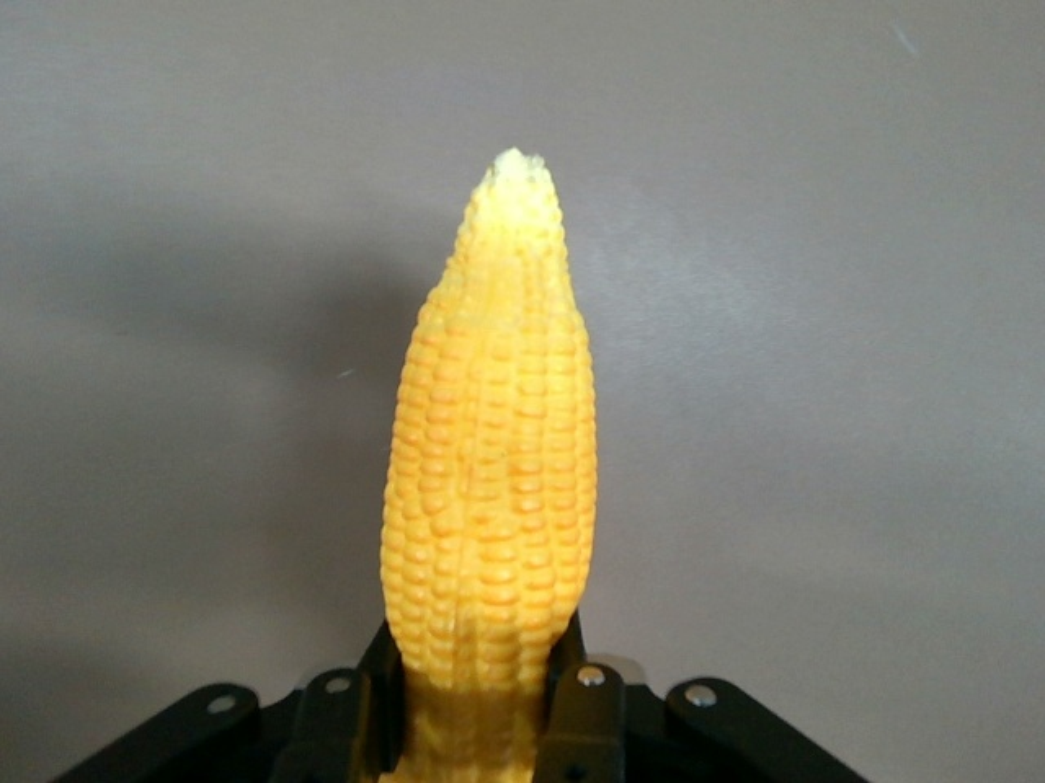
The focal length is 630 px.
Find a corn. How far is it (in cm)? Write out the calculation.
Pixel: (492, 468)
Edge pixels: (391, 461), (594, 477)
Span in pixels = sqrt((594 - 391)^2 + (477 - 461)^2) = 204 px
Physical span: about 4.0 cm
Distance from the camera = focal length * physical span / span in pixels = 630 * 4.0 / 204 = 12.4 cm
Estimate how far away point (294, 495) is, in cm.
23.4
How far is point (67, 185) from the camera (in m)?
0.213
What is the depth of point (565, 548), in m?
0.123
